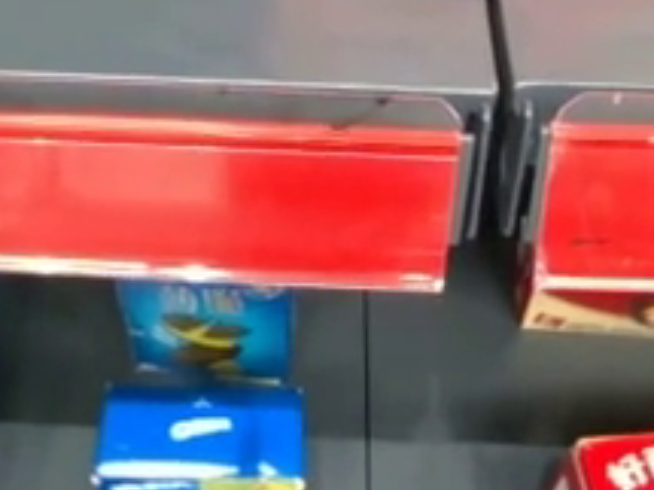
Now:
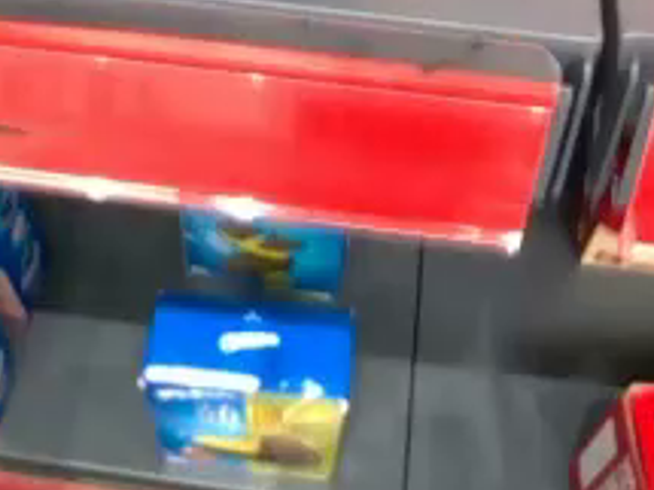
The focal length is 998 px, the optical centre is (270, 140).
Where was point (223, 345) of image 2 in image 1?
[175, 434]
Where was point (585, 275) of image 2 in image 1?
[526, 339]
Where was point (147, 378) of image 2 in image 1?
[101, 474]
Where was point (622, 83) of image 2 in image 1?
[519, 128]
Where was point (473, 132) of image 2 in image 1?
[389, 183]
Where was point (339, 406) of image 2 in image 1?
[295, 486]
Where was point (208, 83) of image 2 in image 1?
[136, 156]
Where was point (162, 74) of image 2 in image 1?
[93, 151]
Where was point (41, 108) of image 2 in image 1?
out of view
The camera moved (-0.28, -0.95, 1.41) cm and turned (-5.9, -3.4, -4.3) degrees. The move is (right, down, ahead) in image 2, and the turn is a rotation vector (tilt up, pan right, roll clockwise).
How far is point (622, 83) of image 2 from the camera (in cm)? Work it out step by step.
Same point in image 1: (519, 128)
Lens distortion: small
Without the rotation = (519, 128) rotated by (5.9, 3.4, 4.3) degrees = (589, 45)
Disparity in y = 45 - 83 = -38 px
Pixels from centre = 45 - 140 = -95 px
Depth = (focal length * move down - pixels from centre * move ahead) / disparity = (998 * (-0.95) - (-95) * 1.41) / (-38) = (-948.1 - (-133.95)) / (-38) = -814.15 / (-38) = 21.4 cm
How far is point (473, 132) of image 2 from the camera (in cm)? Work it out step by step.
Same point in image 1: (389, 183)
Lens distortion: small
Without the rotation = (389, 183) rotated by (5.9, 3.4, 4.3) degrees = (450, 91)
Disparity in y = 91 - 132 = -41 px
Pixels from centre = 91 - 140 = -49 px
Depth = (focal length * move down - pixels from centre * move ahead) / disparity = (998 * (-0.95) - (-49) * 1.41) / (-41) = (-948.1 - (-69.09)) / (-41) = -879.01 / (-41) = 21.4 cm
